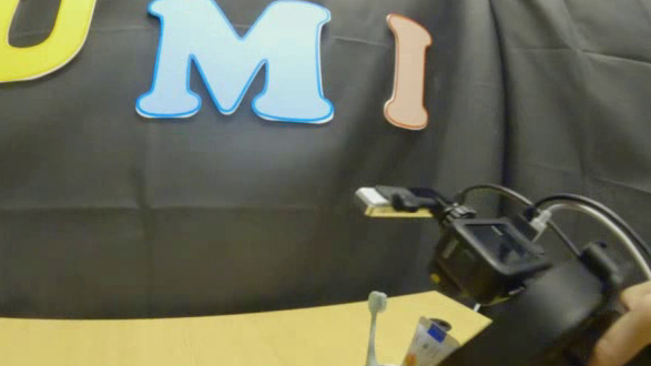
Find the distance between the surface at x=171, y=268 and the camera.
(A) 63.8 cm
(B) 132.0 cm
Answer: A
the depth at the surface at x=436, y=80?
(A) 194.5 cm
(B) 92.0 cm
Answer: B
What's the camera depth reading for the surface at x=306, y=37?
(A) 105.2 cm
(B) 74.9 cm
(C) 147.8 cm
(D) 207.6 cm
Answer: B
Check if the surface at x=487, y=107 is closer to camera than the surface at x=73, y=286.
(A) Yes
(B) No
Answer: B
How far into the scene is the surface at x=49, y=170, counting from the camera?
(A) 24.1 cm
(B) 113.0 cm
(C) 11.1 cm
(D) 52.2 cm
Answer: D
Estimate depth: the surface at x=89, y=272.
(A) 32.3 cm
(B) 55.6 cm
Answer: B
